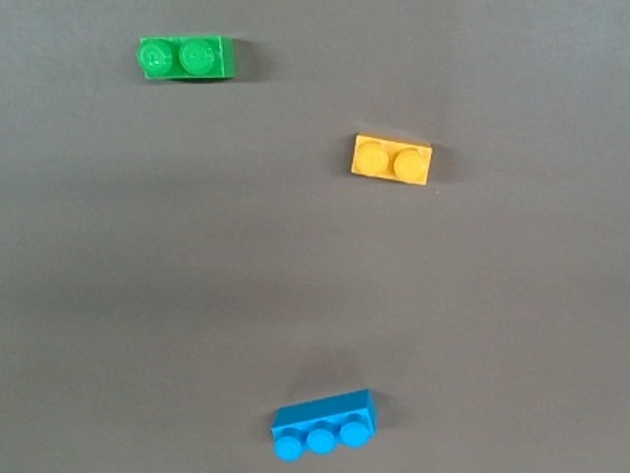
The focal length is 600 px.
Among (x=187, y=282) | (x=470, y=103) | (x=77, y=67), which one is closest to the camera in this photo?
(x=470, y=103)

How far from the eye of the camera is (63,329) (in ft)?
1.999

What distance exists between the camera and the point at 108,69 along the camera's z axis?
54.0 cm

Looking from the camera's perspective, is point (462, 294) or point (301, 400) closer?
point (462, 294)

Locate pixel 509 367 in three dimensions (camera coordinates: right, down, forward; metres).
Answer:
(0.191, 0.129, 0.567)

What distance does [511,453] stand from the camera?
1.938ft

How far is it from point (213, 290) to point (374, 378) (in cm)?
17.6

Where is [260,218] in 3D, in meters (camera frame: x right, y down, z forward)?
(-0.047, -0.015, 0.559)

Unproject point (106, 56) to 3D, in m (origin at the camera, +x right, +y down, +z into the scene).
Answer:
(-0.172, -0.149, 0.538)

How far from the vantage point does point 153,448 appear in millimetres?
634

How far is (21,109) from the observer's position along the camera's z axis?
0.558 metres

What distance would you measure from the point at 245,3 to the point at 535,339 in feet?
1.301

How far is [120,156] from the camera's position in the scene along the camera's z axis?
559mm

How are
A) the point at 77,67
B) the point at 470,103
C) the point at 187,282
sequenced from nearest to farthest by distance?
1. the point at 470,103
2. the point at 77,67
3. the point at 187,282

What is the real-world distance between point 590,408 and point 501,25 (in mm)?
376

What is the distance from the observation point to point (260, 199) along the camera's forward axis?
0.554 meters

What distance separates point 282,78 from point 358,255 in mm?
168

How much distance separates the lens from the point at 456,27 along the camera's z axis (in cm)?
49.6

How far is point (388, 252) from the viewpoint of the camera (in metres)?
0.552

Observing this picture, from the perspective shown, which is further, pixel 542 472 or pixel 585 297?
pixel 542 472

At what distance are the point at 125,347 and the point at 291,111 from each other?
0.282 metres

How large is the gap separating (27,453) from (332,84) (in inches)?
19.28

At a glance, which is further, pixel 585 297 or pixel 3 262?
pixel 3 262
